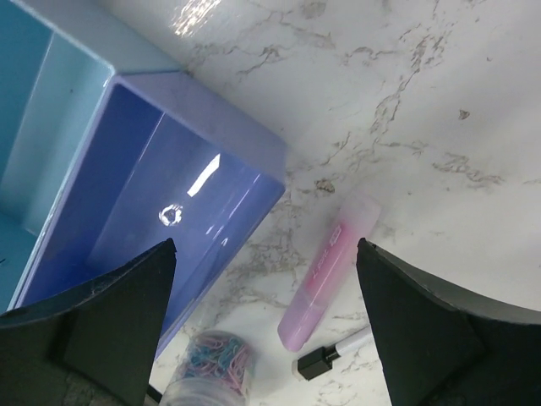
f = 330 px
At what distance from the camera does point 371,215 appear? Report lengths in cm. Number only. 18.7
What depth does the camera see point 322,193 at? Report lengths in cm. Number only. 20.0
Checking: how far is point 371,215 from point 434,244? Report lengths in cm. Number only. 5.1
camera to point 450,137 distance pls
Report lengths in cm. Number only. 17.8
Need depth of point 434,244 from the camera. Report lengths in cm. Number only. 20.3
